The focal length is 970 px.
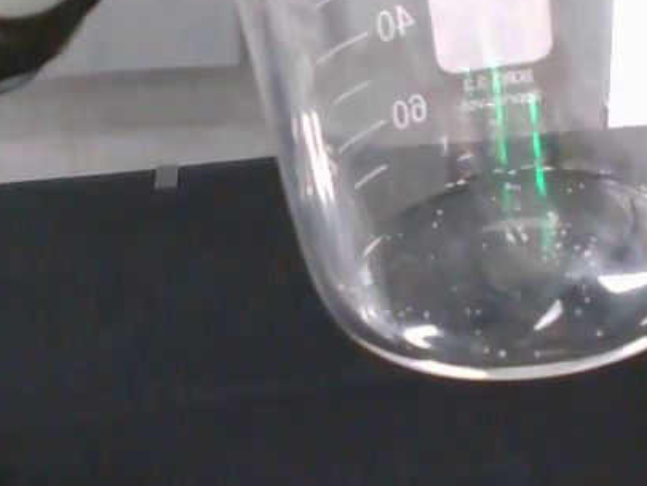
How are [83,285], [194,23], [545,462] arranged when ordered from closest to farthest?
[545,462] < [83,285] < [194,23]

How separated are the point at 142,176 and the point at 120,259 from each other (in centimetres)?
13.6

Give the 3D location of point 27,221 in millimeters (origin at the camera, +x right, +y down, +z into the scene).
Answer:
(-216, -16, 714)

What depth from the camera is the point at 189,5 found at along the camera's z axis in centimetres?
91.2

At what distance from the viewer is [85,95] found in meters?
0.918

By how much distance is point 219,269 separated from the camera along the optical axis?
63.6 cm

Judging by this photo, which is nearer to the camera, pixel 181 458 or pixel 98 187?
pixel 181 458

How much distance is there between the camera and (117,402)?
0.521 meters

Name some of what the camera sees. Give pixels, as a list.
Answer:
- clear graduated glass beaker (492, 123)

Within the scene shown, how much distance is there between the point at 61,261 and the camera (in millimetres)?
659

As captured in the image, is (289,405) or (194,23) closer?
(289,405)

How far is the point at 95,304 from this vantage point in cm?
60.7

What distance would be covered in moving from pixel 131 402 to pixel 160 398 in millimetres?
15

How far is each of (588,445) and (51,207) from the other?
44.1cm

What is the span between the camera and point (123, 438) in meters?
0.494

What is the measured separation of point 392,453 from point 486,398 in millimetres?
64

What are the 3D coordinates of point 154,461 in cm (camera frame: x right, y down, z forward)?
(-8.2, 10.6, 47.7)

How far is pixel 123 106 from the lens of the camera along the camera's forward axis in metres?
0.926
